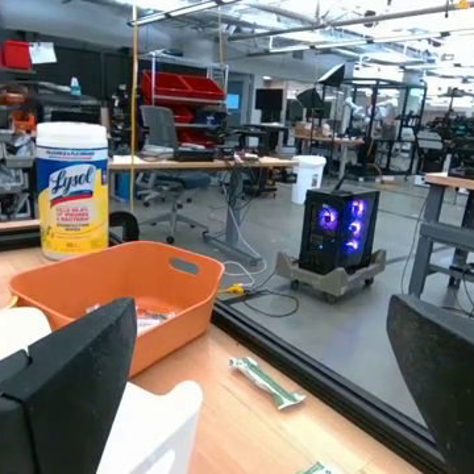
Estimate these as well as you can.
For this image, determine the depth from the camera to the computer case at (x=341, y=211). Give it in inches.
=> About 94.7 in.
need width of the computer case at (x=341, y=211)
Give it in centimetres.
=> About 43.7 cm.
